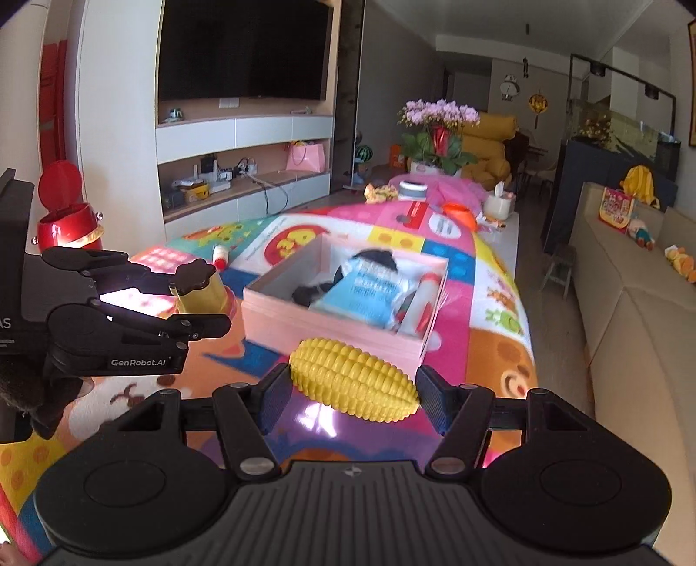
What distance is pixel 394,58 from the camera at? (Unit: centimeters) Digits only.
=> 349.2
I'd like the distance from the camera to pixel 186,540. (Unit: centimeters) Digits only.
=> 3.4
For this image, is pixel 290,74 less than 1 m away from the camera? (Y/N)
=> N
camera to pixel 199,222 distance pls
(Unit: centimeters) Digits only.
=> 176.9
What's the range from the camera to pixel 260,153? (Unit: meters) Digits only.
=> 2.363
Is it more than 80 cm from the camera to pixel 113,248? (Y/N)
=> Y
